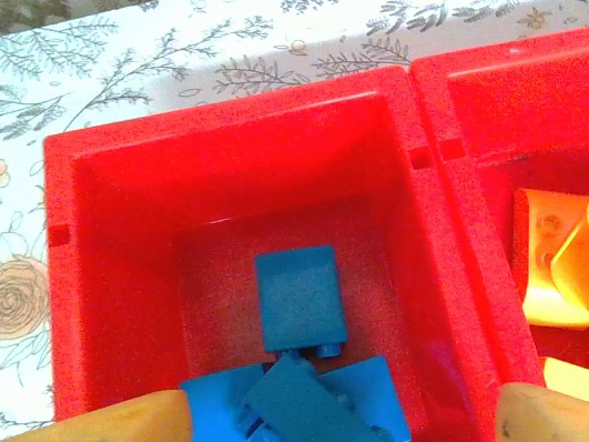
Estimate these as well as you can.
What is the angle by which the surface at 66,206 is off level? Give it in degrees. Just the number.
2
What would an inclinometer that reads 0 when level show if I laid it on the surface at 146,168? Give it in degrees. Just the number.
87
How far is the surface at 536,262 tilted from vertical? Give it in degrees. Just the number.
67
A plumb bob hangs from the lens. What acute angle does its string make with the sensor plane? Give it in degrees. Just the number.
70
